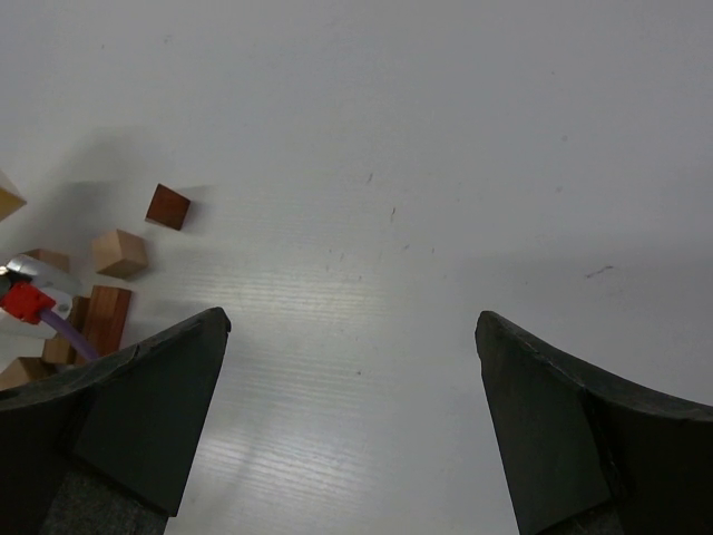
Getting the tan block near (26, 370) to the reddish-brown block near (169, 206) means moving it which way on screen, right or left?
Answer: right
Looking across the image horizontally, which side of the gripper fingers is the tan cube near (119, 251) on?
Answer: left
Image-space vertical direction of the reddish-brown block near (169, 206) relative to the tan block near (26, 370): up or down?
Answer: up
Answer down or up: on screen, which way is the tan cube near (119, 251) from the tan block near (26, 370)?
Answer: up
